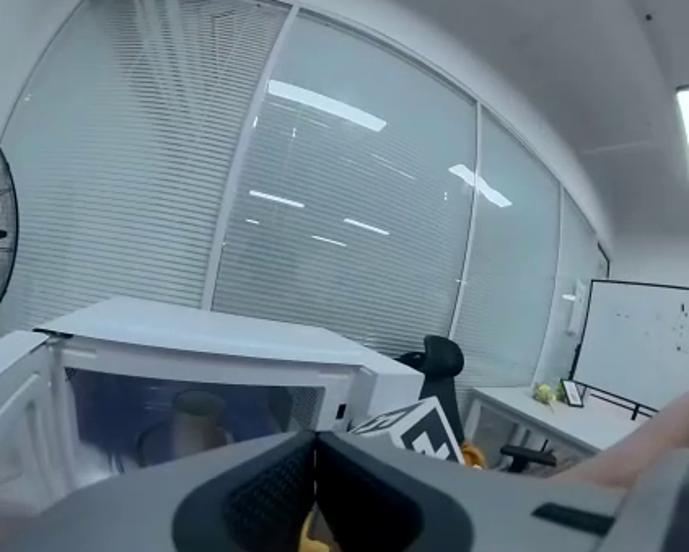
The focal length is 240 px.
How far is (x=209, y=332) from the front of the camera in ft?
0.86

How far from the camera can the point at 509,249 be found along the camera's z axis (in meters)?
1.38

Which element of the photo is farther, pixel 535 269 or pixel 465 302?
pixel 535 269

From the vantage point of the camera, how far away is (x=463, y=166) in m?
1.23

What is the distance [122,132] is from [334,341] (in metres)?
1.01

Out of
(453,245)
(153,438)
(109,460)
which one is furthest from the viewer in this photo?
(453,245)

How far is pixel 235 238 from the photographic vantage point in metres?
0.78

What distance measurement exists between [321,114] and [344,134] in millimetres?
119

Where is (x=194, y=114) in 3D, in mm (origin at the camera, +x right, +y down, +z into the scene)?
(-513, -606, 729)

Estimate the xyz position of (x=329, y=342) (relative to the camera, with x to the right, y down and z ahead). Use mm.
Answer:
(-23, 109, 389)

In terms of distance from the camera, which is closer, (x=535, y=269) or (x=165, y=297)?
(x=165, y=297)

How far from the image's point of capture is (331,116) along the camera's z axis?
0.93 meters

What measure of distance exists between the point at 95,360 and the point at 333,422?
10.86 inches

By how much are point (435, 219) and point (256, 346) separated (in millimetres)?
1075

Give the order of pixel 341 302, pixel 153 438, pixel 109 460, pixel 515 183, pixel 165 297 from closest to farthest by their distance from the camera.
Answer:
pixel 109 460, pixel 153 438, pixel 165 297, pixel 341 302, pixel 515 183

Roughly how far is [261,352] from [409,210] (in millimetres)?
982

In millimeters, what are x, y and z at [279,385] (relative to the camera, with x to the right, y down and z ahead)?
(-70, 118, 243)

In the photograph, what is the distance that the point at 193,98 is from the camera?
0.72 meters

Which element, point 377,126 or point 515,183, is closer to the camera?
point 377,126

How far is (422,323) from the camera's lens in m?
1.10

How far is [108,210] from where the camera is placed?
0.61 metres

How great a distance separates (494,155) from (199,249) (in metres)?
1.64

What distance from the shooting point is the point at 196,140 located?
0.73 m
